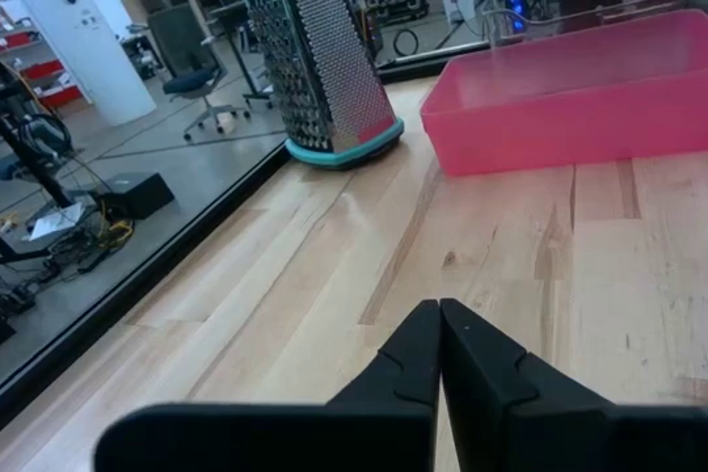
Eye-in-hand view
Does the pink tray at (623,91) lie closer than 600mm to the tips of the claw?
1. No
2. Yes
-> 2.
